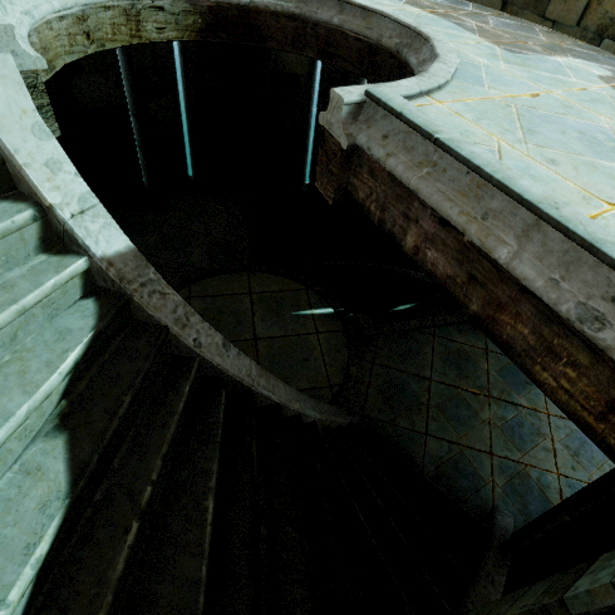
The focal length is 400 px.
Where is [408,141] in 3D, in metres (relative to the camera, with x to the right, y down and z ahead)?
(0.53, -0.87, 1.99)

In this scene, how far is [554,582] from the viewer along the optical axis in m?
2.22

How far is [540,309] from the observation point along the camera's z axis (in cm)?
158

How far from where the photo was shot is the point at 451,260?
6.35 ft

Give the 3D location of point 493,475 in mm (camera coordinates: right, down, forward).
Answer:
(2549, 2248, 5436)

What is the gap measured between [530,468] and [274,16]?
668 centimetres

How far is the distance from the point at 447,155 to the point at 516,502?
16.9 feet

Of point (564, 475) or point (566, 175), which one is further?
point (564, 475)

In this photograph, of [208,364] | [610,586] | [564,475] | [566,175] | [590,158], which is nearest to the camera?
[610,586]

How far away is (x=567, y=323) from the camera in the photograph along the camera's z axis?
1488 millimetres

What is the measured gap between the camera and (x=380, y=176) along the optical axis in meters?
2.21

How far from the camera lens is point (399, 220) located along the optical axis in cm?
218

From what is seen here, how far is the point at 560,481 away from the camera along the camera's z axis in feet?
17.8

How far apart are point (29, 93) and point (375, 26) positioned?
3.28 meters

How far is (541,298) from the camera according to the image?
4.91 feet

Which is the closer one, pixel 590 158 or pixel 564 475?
pixel 590 158

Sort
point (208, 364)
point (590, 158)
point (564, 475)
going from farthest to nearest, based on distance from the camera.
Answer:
point (564, 475), point (208, 364), point (590, 158)

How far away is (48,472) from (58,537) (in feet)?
1.05

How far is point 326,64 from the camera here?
717 cm

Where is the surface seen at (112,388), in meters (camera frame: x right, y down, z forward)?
(-1.19, 0.48, 2.66)

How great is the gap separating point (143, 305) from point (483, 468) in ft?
16.2

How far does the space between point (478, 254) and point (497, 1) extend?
19.0 ft

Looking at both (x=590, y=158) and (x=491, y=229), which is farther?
(x=590, y=158)
